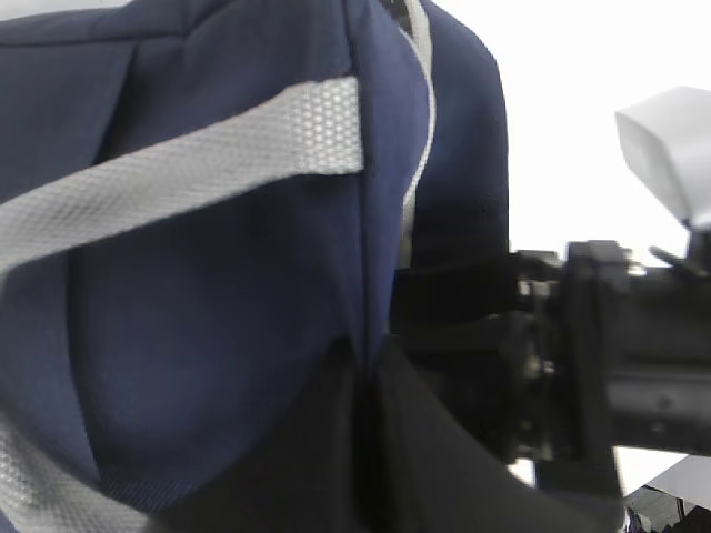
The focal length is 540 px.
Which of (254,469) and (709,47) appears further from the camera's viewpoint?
(709,47)

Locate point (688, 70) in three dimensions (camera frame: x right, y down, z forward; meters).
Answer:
(0.340, -0.182, 0.564)

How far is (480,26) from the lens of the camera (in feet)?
1.338

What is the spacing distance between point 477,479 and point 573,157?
44.1 cm

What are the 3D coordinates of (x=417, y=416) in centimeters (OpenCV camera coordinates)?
(1.0, 2.6, 8.5)

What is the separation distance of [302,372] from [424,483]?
64 mm

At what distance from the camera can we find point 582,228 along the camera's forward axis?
47.1 centimetres

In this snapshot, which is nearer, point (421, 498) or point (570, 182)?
point (421, 498)

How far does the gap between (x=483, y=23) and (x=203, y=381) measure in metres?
0.367

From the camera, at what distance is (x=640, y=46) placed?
1.686 ft

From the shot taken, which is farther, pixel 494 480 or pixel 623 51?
pixel 623 51

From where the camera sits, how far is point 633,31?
508mm

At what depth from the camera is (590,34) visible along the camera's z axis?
0.471 m

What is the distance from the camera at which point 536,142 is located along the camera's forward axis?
0.436 meters

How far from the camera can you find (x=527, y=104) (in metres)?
0.429

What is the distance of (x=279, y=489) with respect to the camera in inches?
2.50

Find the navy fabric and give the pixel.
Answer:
(200, 332)

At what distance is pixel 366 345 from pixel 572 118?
41.2cm
